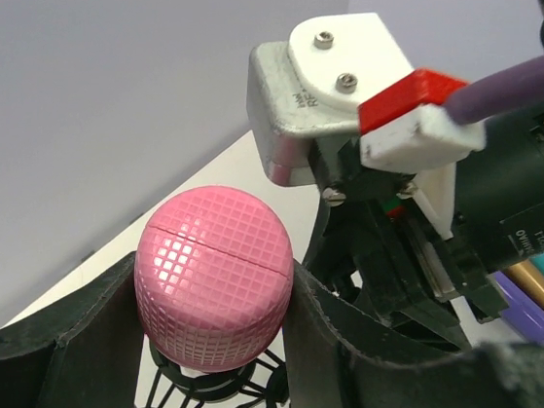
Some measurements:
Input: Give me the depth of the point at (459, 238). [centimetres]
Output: ~14.8 centimetres
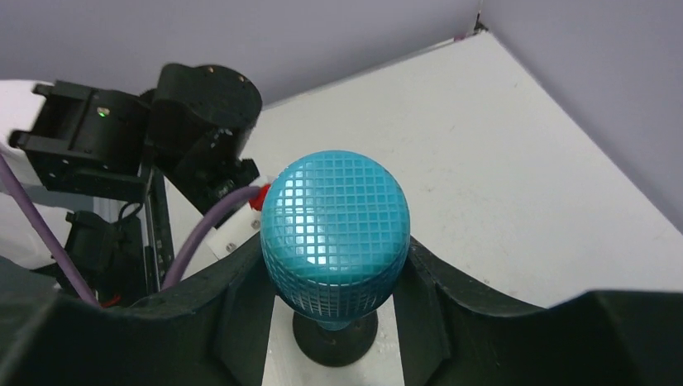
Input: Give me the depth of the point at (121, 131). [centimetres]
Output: ~27.1 centimetres
